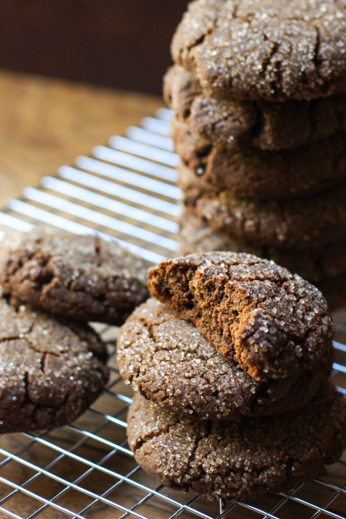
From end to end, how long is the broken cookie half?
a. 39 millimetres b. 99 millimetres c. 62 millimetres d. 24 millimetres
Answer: c
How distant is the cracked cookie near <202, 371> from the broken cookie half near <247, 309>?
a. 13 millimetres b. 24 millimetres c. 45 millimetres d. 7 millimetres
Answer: b
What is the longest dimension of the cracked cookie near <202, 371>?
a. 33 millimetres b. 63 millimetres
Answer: b
